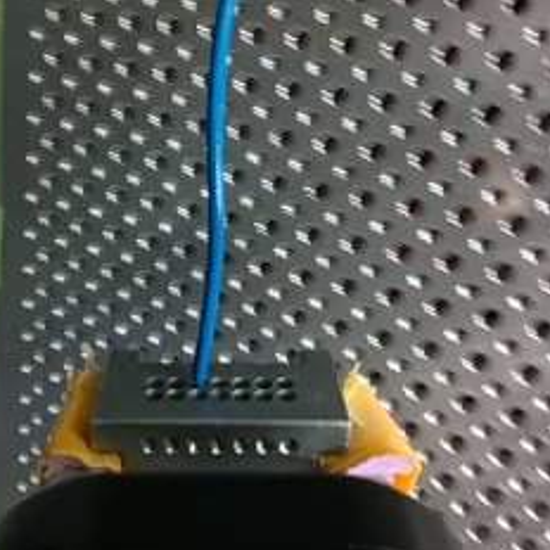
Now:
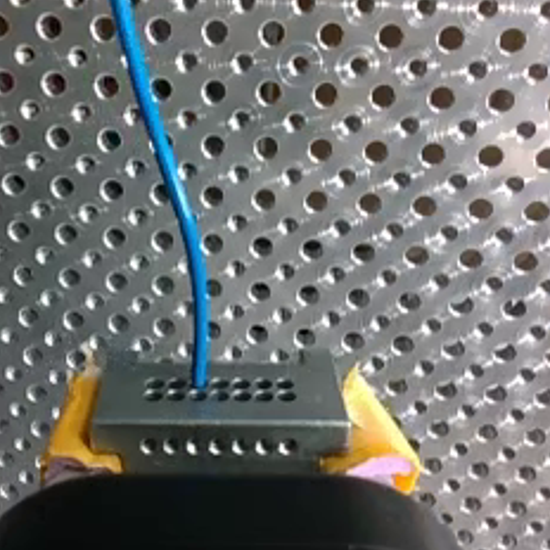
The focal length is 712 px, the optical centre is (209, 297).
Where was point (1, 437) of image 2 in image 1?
out of view
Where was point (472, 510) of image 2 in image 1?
out of view
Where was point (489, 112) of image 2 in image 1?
out of view
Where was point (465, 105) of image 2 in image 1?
out of view
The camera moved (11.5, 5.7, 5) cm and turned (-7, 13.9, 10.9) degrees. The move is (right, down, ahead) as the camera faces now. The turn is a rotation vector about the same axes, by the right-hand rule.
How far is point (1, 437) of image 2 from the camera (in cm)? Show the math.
Match in image 1: out of view, so can't triangulate
Depth by eye: about 34.5 cm
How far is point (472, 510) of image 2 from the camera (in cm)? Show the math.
Match in image 1: out of view, so can't triangulate
Depth by eye: about 32.9 cm
